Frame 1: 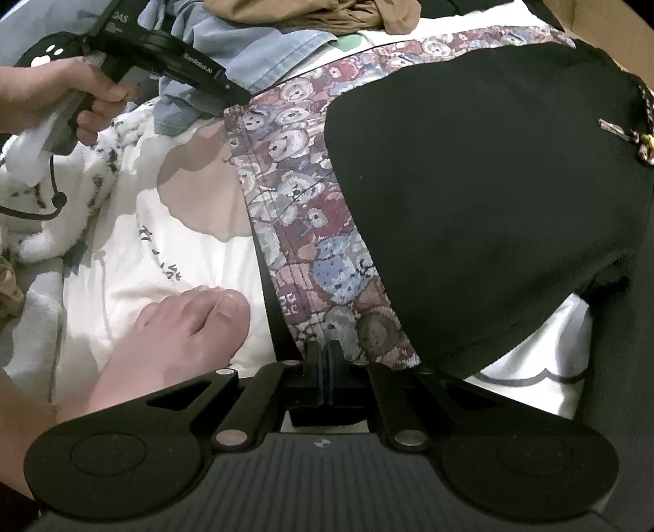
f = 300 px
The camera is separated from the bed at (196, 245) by 232 millimeters.
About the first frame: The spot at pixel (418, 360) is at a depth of 142 millimeters.
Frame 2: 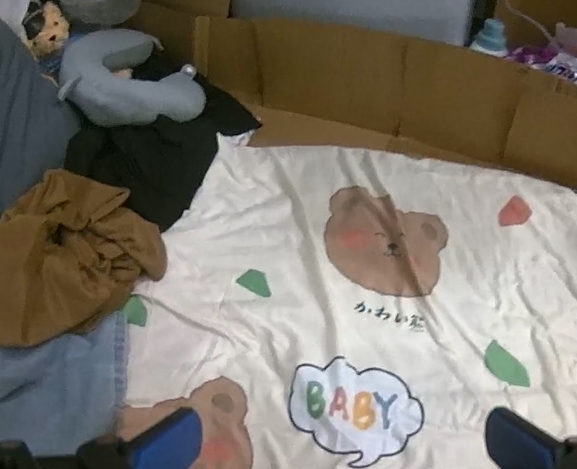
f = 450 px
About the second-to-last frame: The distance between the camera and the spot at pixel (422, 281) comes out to 154 millimeters.
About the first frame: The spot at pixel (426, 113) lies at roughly 211 millimeters from the camera.
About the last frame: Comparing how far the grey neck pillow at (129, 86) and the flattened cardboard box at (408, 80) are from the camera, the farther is the flattened cardboard box.
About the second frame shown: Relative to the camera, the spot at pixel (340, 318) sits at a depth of 555 millimeters.
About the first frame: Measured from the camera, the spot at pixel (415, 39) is 280 millimeters away.
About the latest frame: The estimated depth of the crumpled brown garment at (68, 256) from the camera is 509 millimeters.
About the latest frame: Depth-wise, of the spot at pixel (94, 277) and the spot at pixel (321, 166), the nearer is the spot at pixel (94, 277).
